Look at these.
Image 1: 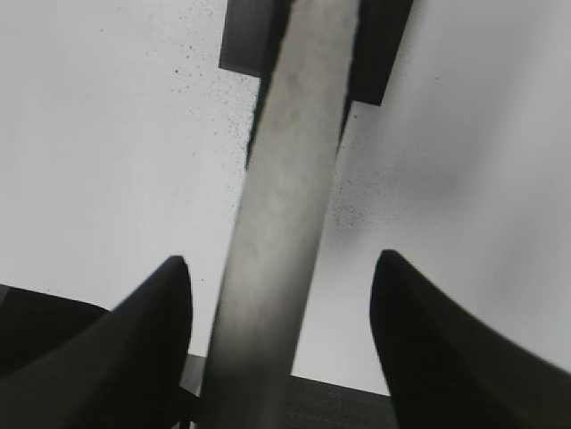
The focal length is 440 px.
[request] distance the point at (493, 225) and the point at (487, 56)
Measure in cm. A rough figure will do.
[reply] 9
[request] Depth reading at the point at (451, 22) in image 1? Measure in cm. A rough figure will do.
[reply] 19
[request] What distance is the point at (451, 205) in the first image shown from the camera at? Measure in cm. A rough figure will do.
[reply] 23
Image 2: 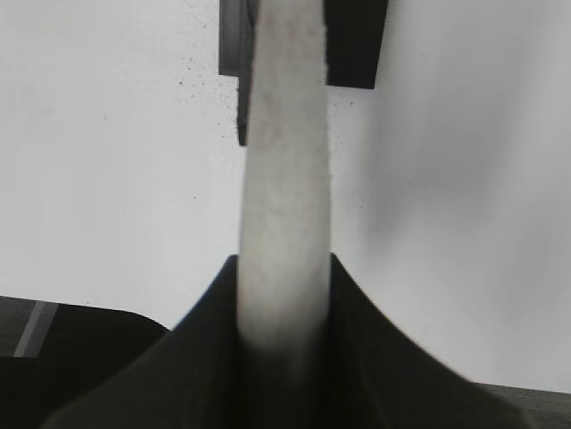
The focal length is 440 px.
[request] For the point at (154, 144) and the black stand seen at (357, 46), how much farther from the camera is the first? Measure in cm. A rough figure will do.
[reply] 3
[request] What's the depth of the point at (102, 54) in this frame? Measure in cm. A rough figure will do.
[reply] 23
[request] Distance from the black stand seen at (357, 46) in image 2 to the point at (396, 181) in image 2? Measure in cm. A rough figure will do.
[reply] 8
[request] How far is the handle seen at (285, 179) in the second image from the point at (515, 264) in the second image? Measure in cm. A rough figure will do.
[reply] 22
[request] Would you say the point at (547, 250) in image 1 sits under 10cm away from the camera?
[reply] nope
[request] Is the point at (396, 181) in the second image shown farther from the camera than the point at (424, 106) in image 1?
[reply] yep
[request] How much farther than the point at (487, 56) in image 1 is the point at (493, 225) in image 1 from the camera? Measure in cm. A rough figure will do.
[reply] 4
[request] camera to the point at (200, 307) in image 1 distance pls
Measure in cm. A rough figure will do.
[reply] 27
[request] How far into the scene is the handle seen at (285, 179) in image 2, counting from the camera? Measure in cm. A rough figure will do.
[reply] 9
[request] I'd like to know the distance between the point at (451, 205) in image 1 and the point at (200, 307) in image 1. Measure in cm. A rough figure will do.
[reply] 16
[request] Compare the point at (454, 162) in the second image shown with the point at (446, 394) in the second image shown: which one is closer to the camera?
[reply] point at (446, 394) in the second image shown
